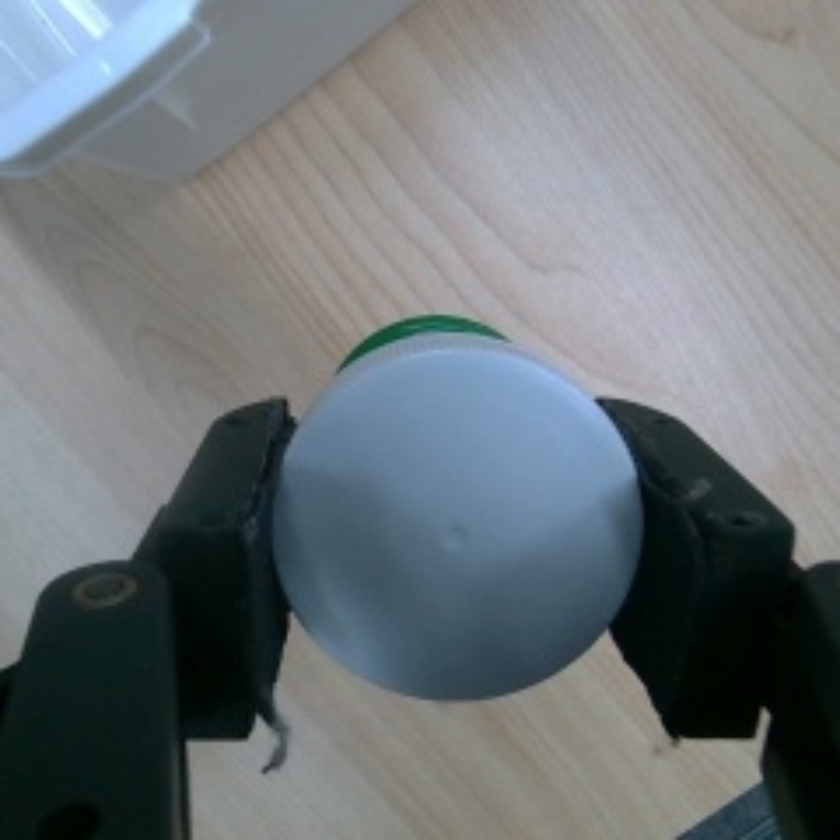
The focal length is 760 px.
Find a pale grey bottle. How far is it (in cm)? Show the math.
Pixel: (456, 516)
Edges: (305, 421), (608, 623)
Span in pixels = √((608 - 305)² + (623 - 421)²) = 364 px
Real span ≈ 3.9 cm
Distance = focal length · real span / span in pixels = 760 · 3.9 / 364 = 8.1 cm
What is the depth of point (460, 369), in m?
0.079
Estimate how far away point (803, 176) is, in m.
0.244
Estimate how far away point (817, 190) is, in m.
0.245
